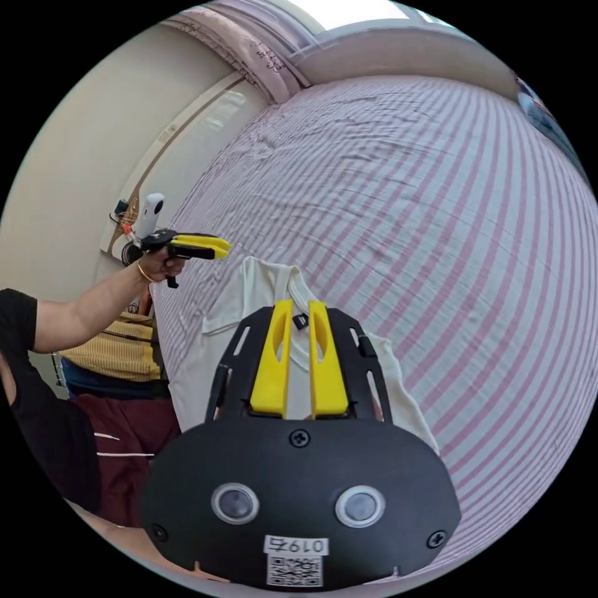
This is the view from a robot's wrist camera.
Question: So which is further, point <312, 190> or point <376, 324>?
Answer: Point <312, 190>

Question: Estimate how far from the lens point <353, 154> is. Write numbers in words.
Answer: Thirty-nine centimetres

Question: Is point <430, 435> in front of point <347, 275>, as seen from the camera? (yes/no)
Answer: Yes

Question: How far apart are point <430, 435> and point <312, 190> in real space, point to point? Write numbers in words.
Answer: Sixty-two centimetres

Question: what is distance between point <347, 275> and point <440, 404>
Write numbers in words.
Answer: Twenty-eight centimetres

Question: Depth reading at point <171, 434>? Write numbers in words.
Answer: Fifty-five centimetres

